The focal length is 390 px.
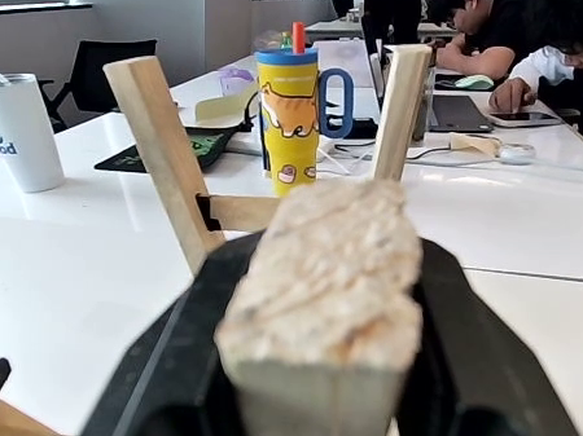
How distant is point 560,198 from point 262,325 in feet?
2.128

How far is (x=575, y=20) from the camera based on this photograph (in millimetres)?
697

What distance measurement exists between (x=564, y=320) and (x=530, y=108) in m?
0.820

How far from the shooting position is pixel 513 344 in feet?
0.195

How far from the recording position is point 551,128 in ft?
2.810

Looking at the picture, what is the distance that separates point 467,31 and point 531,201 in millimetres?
1149

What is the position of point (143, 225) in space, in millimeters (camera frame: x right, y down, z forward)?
(-200, 11, 549)

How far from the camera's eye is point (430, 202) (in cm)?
57.0

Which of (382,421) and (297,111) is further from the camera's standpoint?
(297,111)

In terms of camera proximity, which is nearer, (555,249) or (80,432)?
(80,432)

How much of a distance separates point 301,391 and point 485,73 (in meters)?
1.408

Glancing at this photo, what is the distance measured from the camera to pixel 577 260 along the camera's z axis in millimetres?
426

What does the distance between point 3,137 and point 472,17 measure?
145.8 centimetres

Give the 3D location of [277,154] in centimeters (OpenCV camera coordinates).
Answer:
(-1.9, -9.2, 57.3)

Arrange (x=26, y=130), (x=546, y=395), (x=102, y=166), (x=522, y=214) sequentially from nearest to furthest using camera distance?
(x=546, y=395)
(x=522, y=214)
(x=26, y=130)
(x=102, y=166)

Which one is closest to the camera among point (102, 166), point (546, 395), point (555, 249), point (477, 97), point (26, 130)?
point (546, 395)

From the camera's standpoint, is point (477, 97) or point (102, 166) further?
point (477, 97)

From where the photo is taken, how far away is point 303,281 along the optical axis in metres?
0.066

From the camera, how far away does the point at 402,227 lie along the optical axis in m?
0.071

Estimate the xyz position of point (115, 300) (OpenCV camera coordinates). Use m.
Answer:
(-0.177, 0.084, 0.411)

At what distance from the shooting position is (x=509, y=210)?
54.0 cm

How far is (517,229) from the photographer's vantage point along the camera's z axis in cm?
49.3

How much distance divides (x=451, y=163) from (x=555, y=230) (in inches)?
9.76
